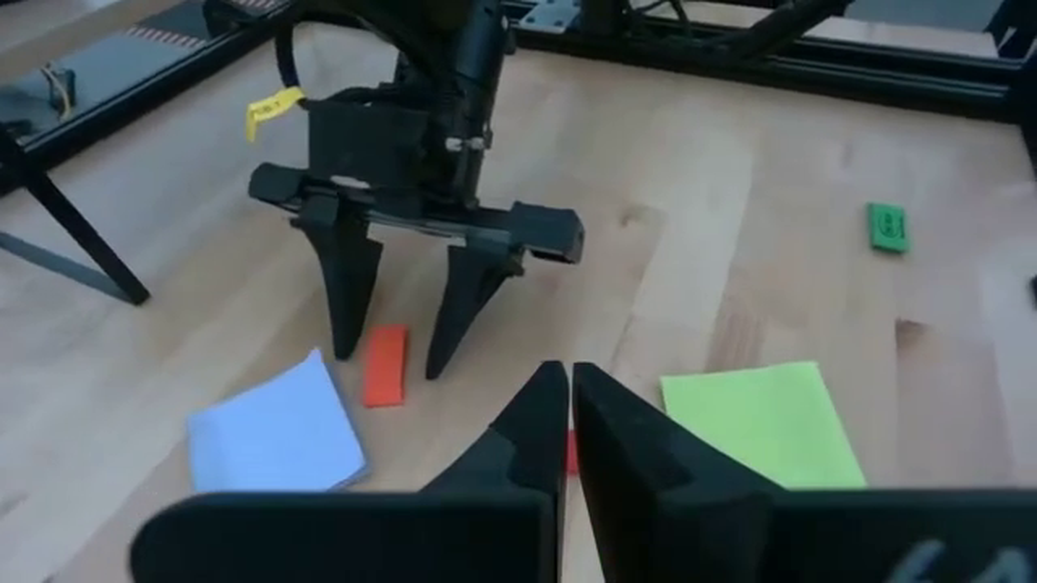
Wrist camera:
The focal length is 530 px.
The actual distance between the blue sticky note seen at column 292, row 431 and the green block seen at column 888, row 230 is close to 37.7 cm.
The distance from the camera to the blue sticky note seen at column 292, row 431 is 25.9 cm.
